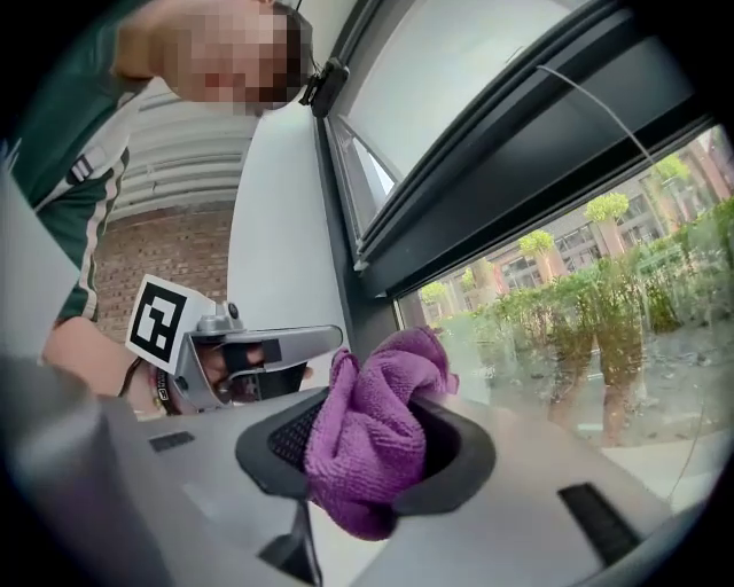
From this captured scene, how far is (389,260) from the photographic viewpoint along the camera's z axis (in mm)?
296

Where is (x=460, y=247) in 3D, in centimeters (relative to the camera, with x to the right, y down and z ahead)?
(11.6, -6.5, 19.8)

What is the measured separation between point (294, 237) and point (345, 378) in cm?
38.3

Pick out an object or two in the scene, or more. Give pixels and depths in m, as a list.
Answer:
- cloth (373,433): 0.067 m

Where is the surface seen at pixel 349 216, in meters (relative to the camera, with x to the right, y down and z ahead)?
(-0.045, -0.195, 0.385)

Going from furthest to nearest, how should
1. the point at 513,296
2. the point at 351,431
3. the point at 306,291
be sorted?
1. the point at 306,291
2. the point at 513,296
3. the point at 351,431

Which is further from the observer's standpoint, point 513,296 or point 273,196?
point 273,196

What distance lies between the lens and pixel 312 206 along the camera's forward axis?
431mm

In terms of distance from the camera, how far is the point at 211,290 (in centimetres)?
112.5

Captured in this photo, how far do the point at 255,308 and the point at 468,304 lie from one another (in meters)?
0.404

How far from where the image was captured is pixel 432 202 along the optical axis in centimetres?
19.6

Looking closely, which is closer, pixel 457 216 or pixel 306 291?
pixel 457 216

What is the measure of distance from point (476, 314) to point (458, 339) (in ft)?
0.214

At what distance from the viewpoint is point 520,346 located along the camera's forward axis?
0.690 feet

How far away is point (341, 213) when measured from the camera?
1.363 ft

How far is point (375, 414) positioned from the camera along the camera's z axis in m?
0.073

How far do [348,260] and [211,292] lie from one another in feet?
4.678

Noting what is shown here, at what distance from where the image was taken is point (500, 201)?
13.6 centimetres
